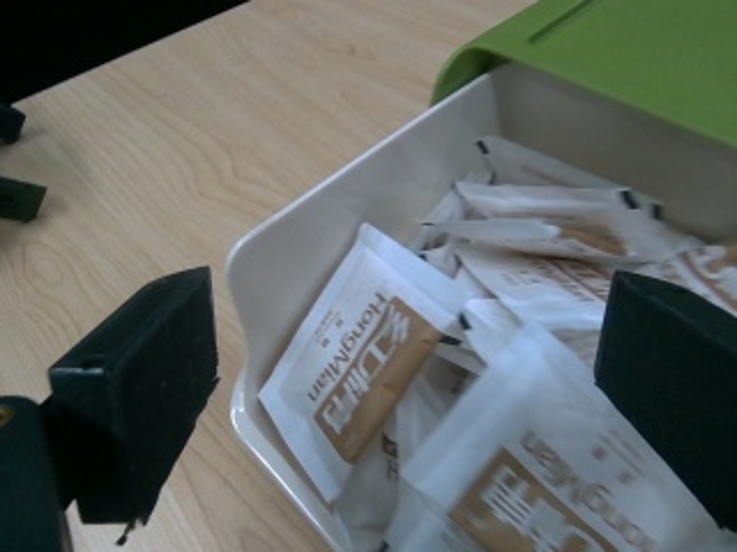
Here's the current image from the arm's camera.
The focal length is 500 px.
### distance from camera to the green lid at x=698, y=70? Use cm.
15.2 centimeters

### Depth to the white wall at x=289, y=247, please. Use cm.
14.5 centimeters

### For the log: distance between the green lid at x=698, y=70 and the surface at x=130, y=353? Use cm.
17.3 centimeters

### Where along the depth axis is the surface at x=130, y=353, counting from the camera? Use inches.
2.6 inches

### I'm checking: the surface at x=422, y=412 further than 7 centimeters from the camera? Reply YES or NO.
YES

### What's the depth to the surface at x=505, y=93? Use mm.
175 millimeters

